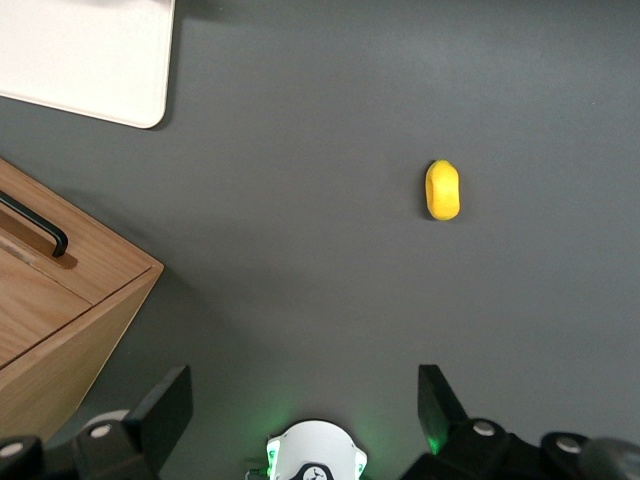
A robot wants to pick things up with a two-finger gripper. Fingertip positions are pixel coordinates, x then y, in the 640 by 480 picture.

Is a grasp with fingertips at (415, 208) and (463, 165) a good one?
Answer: Yes

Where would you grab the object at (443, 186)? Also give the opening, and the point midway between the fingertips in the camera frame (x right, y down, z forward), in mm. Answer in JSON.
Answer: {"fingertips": [[418, 190], [461, 187]], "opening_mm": 60, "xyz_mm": [165, -74, 550]}

